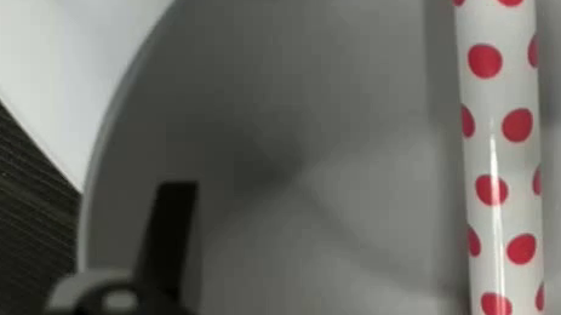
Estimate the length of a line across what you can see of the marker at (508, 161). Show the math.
True span ≈ 1.8 cm
Opposite edges: (463, 164), (540, 159)
Span in the image = √((540 − 463)² + (164 − 159)²) = 77 px
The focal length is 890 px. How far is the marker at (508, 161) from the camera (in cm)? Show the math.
Distance = focal length × true span ÷ span in the image = 890 × 1.8 ÷ 77 = 20.8 cm
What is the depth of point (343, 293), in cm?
23.2
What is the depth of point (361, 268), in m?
0.23
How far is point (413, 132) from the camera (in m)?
0.23
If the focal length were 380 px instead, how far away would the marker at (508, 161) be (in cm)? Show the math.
Distance = focal length × true span ÷ span in the image = 380 × 1.8 ÷ 77 = 8.9 cm
